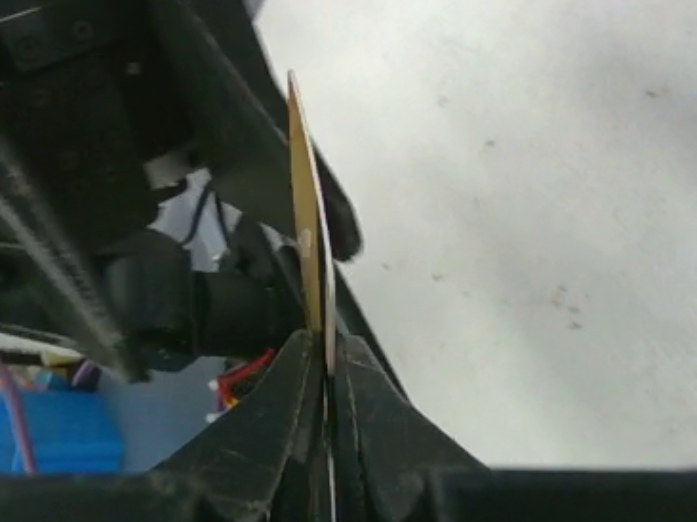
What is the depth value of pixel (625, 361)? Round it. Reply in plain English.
I'd say 0.32 metres.

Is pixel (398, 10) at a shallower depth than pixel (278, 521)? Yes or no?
No

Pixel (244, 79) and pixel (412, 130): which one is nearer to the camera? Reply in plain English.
Should be pixel (244, 79).

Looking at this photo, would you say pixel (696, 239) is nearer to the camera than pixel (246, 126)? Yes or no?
No

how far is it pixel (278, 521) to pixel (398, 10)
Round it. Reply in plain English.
Around 0.47 metres, point to point.

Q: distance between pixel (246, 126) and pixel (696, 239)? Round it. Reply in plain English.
0.21 metres

